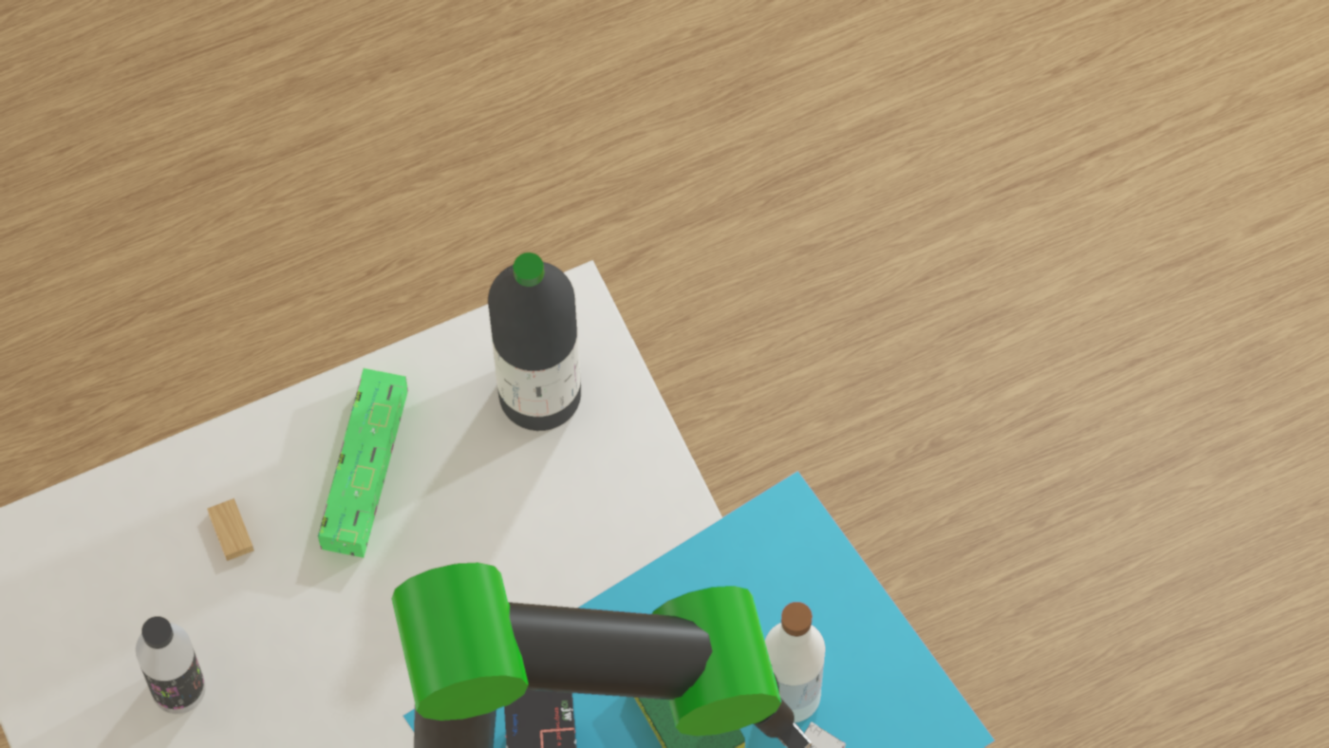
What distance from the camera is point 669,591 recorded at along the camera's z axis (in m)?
3.882

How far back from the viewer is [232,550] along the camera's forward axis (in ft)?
12.754

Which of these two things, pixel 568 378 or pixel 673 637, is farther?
pixel 568 378

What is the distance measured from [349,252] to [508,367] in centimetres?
99.3

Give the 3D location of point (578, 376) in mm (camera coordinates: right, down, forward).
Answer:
(-89, 2, 3907)

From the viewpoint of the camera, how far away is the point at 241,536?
12.773 ft

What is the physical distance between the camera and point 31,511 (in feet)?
12.871

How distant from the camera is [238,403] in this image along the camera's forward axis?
4.696m

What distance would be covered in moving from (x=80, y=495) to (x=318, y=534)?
265mm

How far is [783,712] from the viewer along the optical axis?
3.314m

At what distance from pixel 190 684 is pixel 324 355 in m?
1.003

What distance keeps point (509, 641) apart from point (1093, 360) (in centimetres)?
183.6

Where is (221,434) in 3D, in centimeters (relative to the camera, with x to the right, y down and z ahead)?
(-46.6, 6.3, 395.7)

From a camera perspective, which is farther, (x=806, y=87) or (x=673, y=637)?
(x=806, y=87)

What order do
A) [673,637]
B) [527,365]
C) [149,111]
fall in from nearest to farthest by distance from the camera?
[673,637] < [527,365] < [149,111]

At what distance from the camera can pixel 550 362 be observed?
380.2cm

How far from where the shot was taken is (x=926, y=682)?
3.840 m
